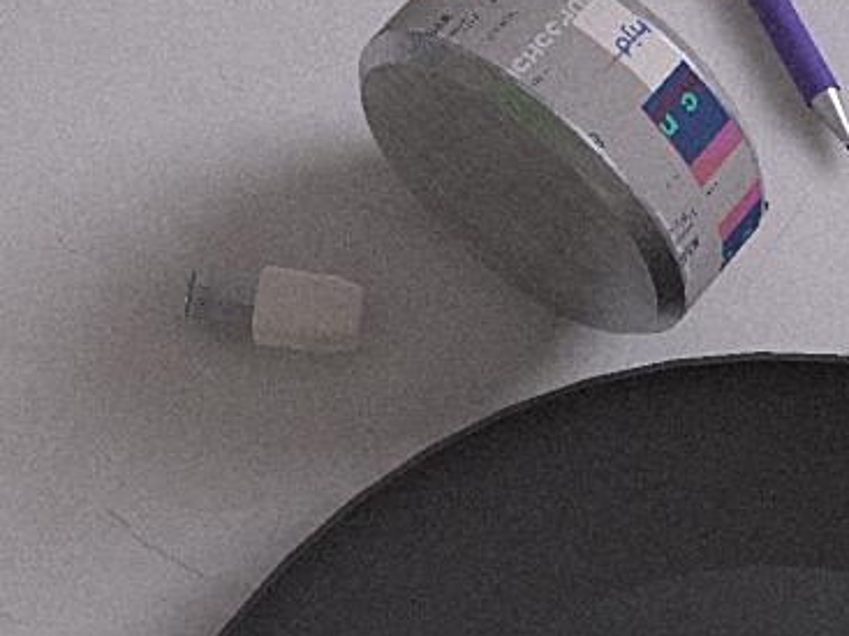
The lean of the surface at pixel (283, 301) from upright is 89 deg.
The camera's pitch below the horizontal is 69 deg.
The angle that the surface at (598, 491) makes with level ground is 28 deg.
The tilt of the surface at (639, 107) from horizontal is 23 deg.
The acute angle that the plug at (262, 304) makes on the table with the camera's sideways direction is 9 deg.
